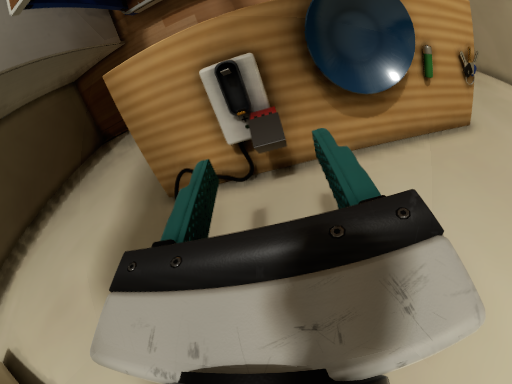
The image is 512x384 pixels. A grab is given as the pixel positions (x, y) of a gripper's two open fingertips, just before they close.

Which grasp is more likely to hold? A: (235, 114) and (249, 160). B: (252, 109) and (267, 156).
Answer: B

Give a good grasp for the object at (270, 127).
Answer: [[244, 138], [291, 125]]

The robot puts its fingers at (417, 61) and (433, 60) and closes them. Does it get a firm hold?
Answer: Yes

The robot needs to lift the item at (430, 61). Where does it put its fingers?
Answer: [[424, 86], [425, 34]]

